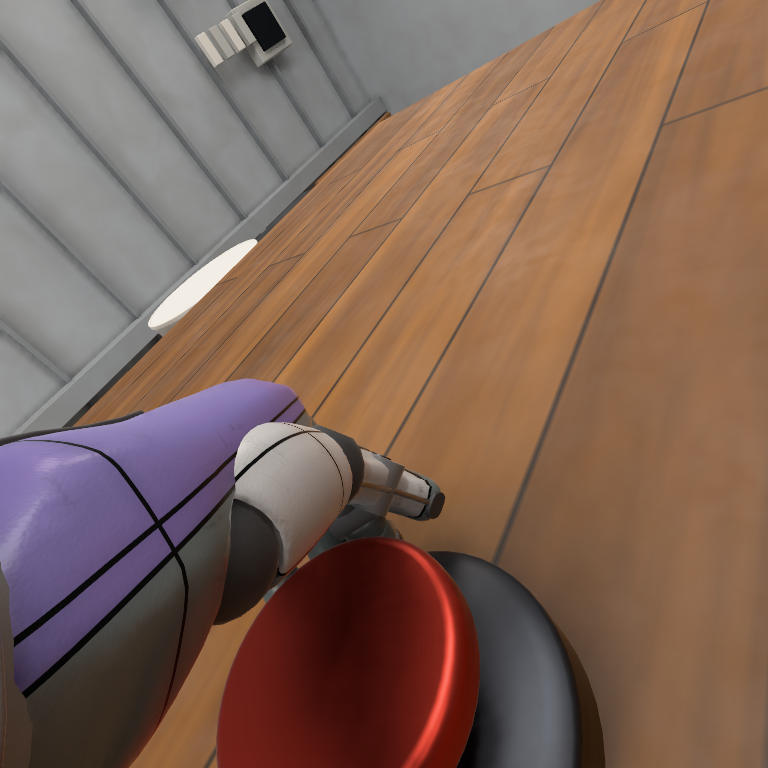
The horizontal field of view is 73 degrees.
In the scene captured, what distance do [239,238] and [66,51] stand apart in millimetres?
1408

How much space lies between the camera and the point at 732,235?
0.24 metres

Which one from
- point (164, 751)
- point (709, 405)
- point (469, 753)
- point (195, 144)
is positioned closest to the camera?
point (469, 753)

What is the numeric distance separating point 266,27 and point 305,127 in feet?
2.40

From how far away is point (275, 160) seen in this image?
4024 millimetres

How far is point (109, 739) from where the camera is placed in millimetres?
57

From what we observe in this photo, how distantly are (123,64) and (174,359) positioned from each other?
3.60 metres

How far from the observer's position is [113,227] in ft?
10.48

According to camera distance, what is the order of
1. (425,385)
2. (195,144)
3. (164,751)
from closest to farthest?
(164,751)
(425,385)
(195,144)

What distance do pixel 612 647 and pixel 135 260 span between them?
3650 mm

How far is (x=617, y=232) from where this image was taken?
28.9 cm

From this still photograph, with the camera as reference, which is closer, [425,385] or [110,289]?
[425,385]

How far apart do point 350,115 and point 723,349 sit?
516.4cm

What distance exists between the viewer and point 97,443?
71mm

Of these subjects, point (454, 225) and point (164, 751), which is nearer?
point (164, 751)

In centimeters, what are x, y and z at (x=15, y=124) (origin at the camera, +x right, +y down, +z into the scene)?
(-204.3, -143.9, 284.8)

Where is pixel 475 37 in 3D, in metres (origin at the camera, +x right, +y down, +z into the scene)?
(0.725, -2.745, 4.069)

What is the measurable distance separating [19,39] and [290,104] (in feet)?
6.21

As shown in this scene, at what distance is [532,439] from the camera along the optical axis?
212mm

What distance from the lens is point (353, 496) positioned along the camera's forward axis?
5.19 inches

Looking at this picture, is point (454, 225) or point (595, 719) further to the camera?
point (454, 225)

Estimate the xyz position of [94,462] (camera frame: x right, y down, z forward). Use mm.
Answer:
(-38, 10, 67)

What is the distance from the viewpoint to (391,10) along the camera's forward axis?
421.0 cm
